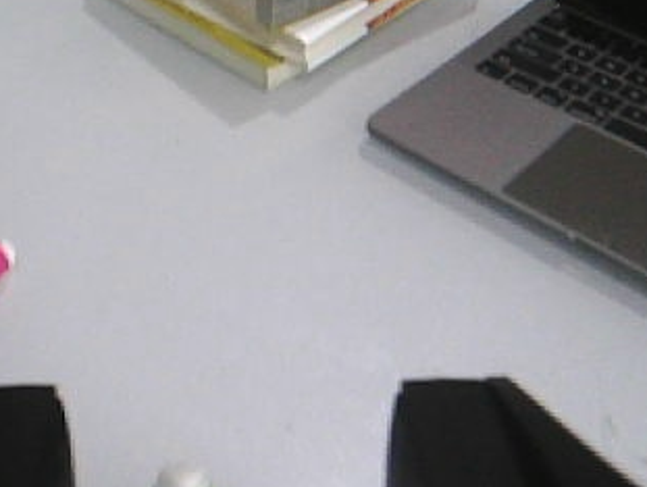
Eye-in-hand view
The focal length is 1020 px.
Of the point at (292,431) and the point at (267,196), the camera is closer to the point at (292,431).
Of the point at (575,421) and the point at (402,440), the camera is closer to the point at (402,440).
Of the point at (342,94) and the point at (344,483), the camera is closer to the point at (344,483).
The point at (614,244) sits twenty inches from the camera.
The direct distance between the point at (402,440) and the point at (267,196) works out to sixteen inches.
